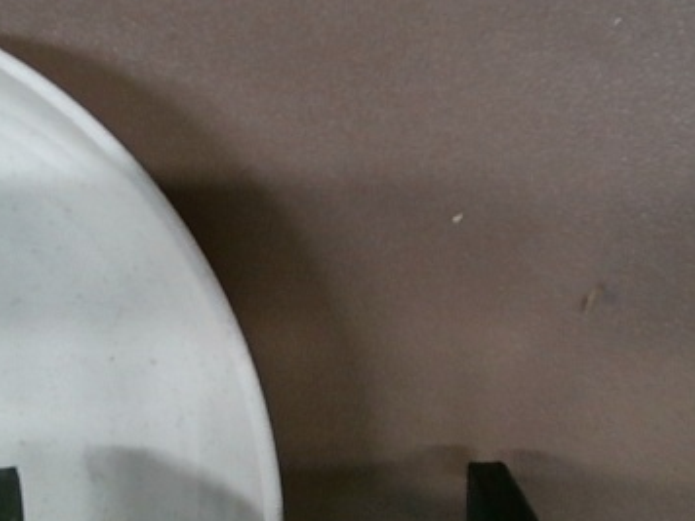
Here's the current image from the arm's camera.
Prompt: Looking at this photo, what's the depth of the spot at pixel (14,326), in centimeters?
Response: 16.6 centimeters

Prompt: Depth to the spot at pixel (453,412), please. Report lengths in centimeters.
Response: 16.0 centimeters

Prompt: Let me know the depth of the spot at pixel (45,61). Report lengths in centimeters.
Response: 15.8 centimeters

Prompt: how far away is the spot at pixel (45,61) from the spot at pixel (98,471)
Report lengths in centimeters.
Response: 9.1 centimeters

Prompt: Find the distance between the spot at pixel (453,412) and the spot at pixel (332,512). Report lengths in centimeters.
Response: 3.4 centimeters

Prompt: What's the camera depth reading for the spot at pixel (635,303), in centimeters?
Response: 15.2 centimeters

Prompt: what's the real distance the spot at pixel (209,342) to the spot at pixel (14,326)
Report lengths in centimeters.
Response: 4.8 centimeters

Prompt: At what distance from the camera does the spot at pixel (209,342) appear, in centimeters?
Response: 15.3 centimeters

